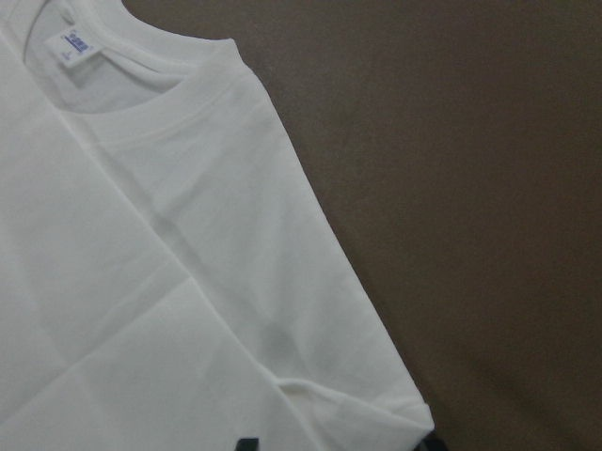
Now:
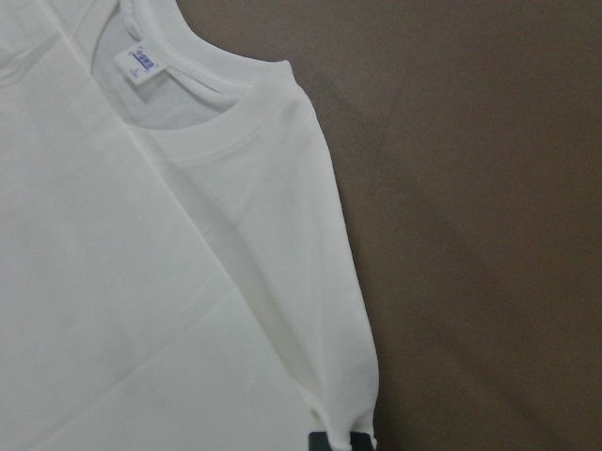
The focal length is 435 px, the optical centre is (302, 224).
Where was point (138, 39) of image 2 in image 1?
[72, 23]
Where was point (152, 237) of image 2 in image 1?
[85, 226]
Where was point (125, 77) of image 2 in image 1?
[58, 62]
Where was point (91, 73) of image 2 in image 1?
[22, 60]
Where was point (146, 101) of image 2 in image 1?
[80, 86]
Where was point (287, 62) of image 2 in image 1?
[232, 40]
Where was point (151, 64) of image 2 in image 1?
[85, 46]
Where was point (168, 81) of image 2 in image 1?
[105, 64]
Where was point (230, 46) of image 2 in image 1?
[171, 26]
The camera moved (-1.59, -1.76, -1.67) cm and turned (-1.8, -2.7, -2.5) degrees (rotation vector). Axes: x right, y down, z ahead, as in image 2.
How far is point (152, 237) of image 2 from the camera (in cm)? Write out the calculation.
In image 1: (85, 226)
Lens distortion: small
Corrected for the turn = (85, 226) rotated by (1.8, 2.7, 2.5) degrees = (110, 204)
Disparity in x = 110 - 152 = -42 px
Pixels from centre = 110 - 302 = -192 px
Depth = (focal length * move right - pixels from centre * move ahead) / disparity = (435 * (-1.59) - (-192) * (-1.67)) / (-42) = (-691.65 - 320.64) / (-42) = -1012.29 / (-42) = 24.1 cm
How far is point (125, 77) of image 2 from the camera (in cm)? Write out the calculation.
In image 1: (58, 62)
Lens distortion: small
Corrected for the turn = (58, 62) rotated by (1.8, 2.7, 2.5) degrees = (89, 40)
Disparity in y = 40 - 77 = -37 px
Pixels from centre = 40 - 224 = -184 px
Depth = (focal length * move down - pixels from centre * move ahead) / disparity = (435 * (-1.76) - (-184) * (-1.67)) / (-37) = (-765.6 - 307.28) / (-37) = -1072.88 / (-37) = 29.0 cm
